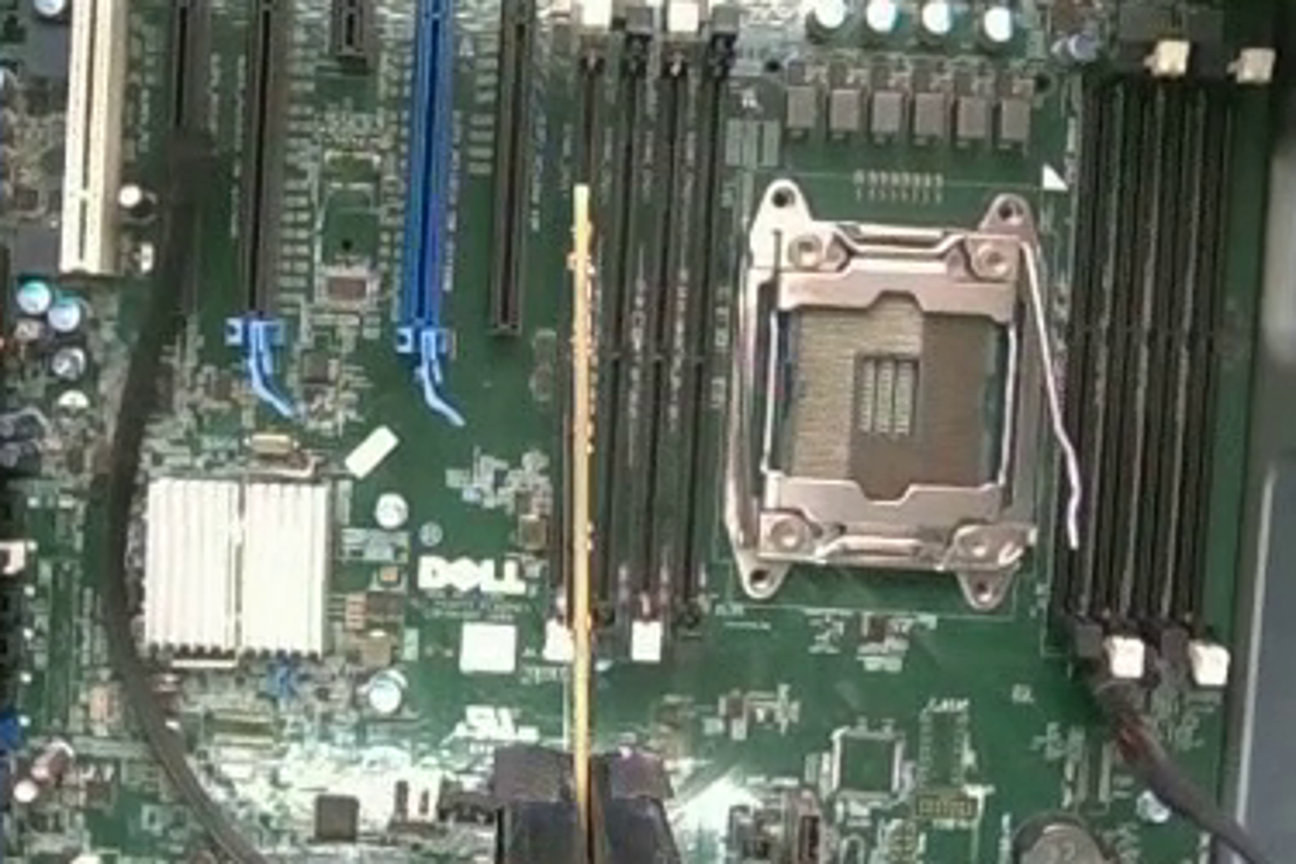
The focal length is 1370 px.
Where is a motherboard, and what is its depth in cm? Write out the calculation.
Position in the image: (879, 67)
Edge pixels: (15, 289), (1247, 353)
Apparent size = sqrt((1247 - 15)^2 + (353 - 289)^2) = 1234 px
Physical size ≈ 30.5 cm
Distance = focal length * physical size / apparent size = 1370 * 30.5 / 1234 = 33.9 cm
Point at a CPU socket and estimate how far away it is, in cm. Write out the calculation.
Position in the image: (886, 378)
Edge pixels: (877, 567), (893, 225)
Apparent size = sqrt((893 - 877)^2 + (567 - 225)^2) = 342 px
Physical size ≈ 8.4 cm
Distance = focal length * physical size / apparent size = 1370 * 8.4 / 342 = 33.6 cm
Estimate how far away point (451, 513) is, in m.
0.341
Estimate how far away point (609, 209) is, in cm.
33.6
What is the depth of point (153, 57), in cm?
33.7
